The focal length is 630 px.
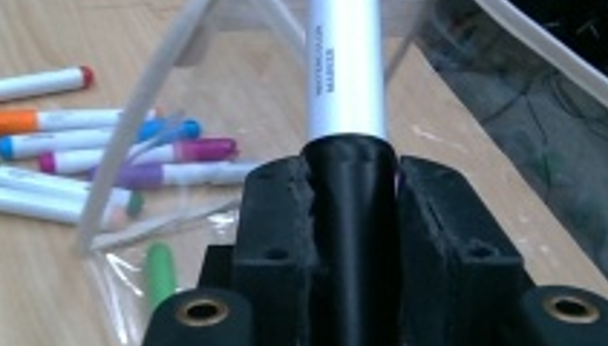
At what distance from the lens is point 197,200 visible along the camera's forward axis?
1.403 feet

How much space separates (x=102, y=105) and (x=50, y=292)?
156 mm

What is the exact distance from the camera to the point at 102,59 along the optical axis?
48.8 cm

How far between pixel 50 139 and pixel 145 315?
133 millimetres

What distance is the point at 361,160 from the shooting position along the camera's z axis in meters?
0.11

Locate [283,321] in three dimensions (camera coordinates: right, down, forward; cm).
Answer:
(-0.2, 1.8, 7.7)

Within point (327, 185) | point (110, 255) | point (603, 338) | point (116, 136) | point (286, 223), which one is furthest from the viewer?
point (110, 255)

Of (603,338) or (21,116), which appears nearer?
(603,338)

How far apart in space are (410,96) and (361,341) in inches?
19.97

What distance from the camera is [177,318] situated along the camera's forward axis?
6.8 cm

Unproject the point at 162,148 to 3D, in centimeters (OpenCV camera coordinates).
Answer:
(-9.7, -1.7, 42.9)

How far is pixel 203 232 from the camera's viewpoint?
0.41m

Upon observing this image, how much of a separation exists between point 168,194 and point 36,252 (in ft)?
0.30

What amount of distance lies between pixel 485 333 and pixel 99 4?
521mm

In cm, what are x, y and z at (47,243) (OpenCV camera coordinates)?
(-15.3, 4.2, 37.3)

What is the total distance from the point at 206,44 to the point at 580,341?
0.791 feet

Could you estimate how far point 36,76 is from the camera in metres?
0.43

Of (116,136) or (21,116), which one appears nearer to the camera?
(116,136)

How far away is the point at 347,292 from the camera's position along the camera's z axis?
0.09 metres

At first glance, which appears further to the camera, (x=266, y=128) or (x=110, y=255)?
(x=266, y=128)

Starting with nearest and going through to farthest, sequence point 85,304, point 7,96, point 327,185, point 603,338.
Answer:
point 603,338, point 327,185, point 85,304, point 7,96

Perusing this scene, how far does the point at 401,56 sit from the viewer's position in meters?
0.38

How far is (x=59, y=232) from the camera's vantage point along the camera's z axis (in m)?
0.38
